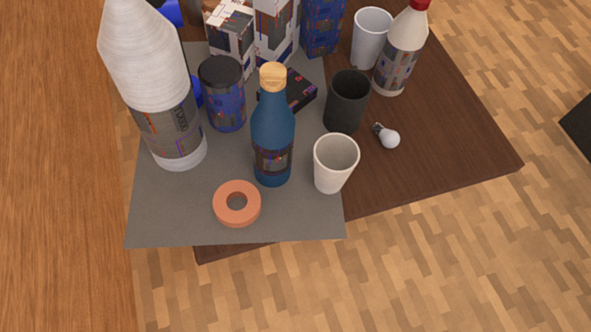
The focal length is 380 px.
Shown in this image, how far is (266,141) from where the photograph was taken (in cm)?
49.1

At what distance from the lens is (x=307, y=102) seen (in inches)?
27.04

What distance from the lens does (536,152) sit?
5.832 feet

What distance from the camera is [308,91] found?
0.673 m

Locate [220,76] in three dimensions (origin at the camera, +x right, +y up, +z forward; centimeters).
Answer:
(-10.9, 13.0, 55.4)

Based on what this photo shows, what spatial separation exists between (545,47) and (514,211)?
1101mm

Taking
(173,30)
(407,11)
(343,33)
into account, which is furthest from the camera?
(343,33)

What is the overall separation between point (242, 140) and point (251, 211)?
141 millimetres

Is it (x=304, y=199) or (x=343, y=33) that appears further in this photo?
(x=343, y=33)

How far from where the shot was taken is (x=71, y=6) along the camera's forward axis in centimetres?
151.7

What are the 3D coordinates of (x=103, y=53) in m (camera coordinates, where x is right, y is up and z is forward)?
(-0.206, 0.121, 0.409)

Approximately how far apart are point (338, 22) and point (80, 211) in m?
0.863

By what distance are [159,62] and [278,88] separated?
132mm

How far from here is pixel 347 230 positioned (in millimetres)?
1537

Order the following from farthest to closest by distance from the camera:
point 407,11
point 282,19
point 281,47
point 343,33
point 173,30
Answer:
1. point 343,33
2. point 281,47
3. point 282,19
4. point 407,11
5. point 173,30

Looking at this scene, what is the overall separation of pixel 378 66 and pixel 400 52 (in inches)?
2.52

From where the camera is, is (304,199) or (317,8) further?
(317,8)

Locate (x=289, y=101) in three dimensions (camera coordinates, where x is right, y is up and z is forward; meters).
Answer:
(-0.010, 0.112, 0.660)

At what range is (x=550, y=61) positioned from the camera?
2.080m

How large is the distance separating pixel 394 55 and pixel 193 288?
112.5 centimetres

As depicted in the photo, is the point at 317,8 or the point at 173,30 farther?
the point at 317,8

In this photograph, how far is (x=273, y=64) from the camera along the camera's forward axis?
42.5 cm

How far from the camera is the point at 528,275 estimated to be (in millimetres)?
1487
